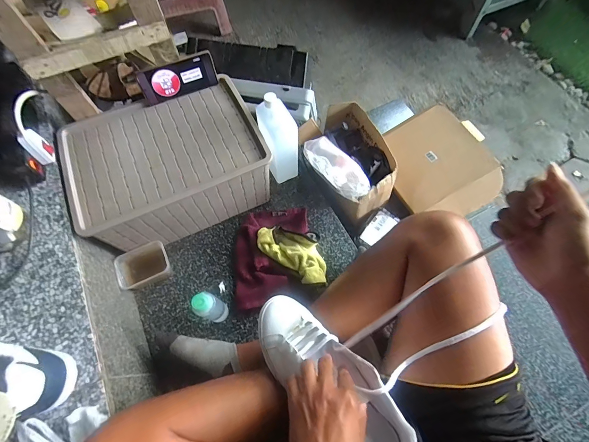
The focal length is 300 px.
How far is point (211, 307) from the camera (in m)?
0.577
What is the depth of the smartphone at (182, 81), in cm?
67.1
